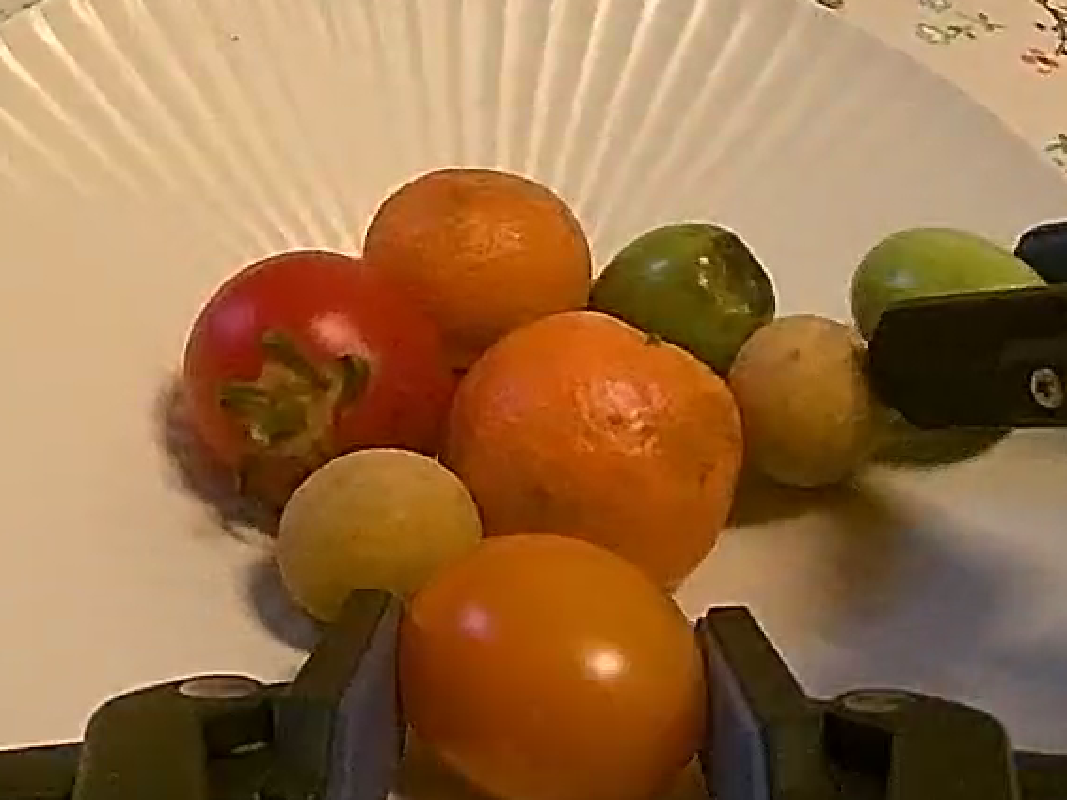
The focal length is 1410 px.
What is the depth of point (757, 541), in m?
0.212
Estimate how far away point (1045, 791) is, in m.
0.092
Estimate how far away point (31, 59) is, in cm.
23.0
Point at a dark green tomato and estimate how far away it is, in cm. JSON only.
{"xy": [680, 287], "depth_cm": 21.3}
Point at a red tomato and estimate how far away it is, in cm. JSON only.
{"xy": [307, 371], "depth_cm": 18.6}
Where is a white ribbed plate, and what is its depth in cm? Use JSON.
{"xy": [398, 44], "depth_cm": 26.6}
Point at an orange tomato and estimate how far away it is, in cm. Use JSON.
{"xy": [550, 674], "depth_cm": 13.5}
